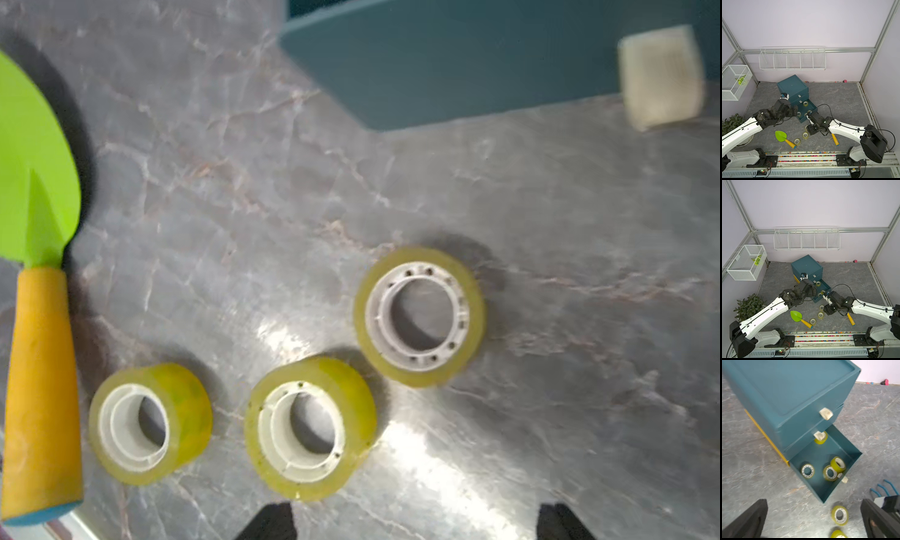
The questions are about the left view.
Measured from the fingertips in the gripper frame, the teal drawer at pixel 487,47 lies 20 millimetres to the right, 94 millimetres up and 63 millimetres forward.
